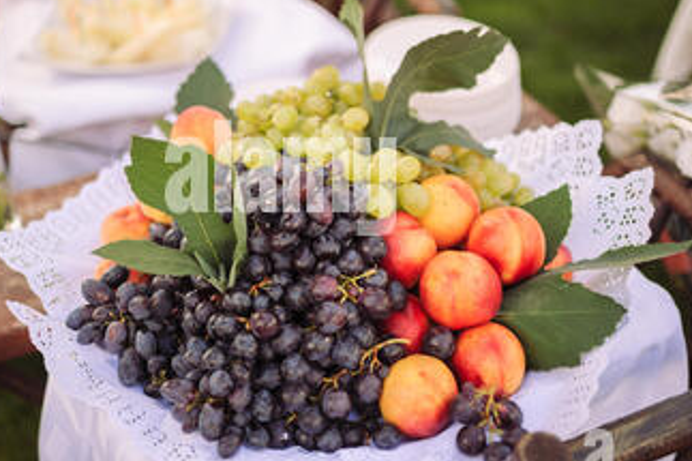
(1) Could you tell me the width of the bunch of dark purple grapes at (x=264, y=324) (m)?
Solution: Probably around 0.264 m.
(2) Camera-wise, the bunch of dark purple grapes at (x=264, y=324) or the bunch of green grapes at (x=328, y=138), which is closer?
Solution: The nearer one is the bunch of dark purple grapes.
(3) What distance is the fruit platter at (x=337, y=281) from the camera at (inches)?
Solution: The depth is 31.8 in.
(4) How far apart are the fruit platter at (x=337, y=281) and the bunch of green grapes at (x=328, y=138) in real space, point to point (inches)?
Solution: Approximately 6.5 in.
